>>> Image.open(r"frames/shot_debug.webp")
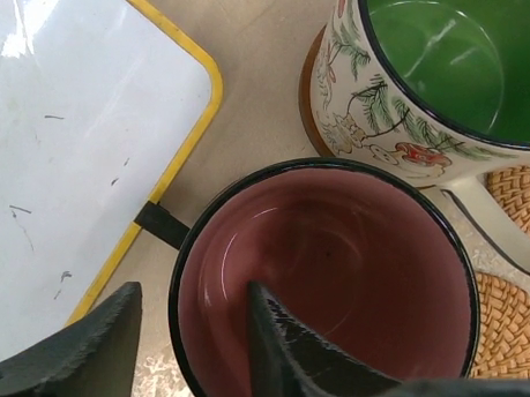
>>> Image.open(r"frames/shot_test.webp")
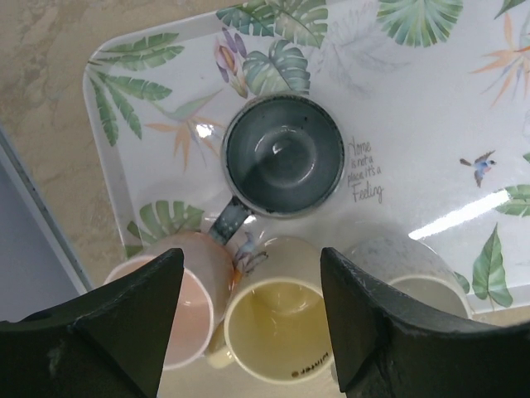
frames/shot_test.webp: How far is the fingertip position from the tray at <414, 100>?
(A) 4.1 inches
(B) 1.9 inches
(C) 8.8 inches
(C) 8.8 inches
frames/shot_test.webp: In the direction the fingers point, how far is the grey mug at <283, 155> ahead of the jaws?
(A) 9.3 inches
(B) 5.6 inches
(B) 5.6 inches
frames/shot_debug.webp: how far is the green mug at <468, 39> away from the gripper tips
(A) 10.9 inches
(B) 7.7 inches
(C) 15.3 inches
(B) 7.7 inches
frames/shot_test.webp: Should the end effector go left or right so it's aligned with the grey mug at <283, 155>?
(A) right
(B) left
(A) right
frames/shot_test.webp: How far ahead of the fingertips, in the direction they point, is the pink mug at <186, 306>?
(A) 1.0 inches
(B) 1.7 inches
(B) 1.7 inches
